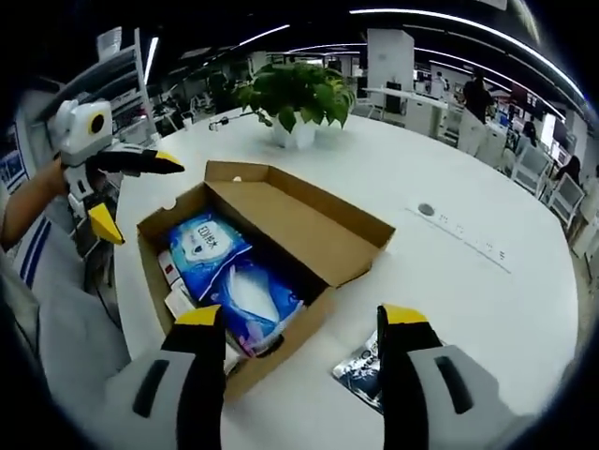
<question>What's the distance to the cardboard shoe box at (265, 246) from the camera position?
(A) 1029 mm (B) 110 mm (C) 489 mm (D) 232 mm</question>
<answer>D</answer>
<question>The pouch at (367, 373) to the spot at pixel (256, 198), how far?
(A) 165 mm (B) 303 mm</question>
<answer>B</answer>
<question>The round port at (427, 209) and the cardboard shoe box at (265, 246): distance?
(A) 583 mm (B) 341 mm (C) 199 mm</question>
<answer>B</answer>
<question>Does the spot at pixel (226, 261) fall at a range of less than 400 mm from the camera?
(A) No (B) Yes</question>
<answer>B</answer>
<question>Which lies at a shorter distance from the camera: the pouch at (367, 373) or the round port at (427, 209)?
(A) the round port (B) the pouch</question>
<answer>B</answer>
<question>What's the z-distance of the spot at pixel (256, 198) from the camera?
(A) 221 mm (B) 151 mm (C) 323 mm (D) 104 mm</question>
<answer>C</answer>
<question>Determine the distance from the potted plant at (298, 98) to the spot at pixel (430, 142).
(A) 582 mm (B) 828 mm</question>
<answer>A</answer>
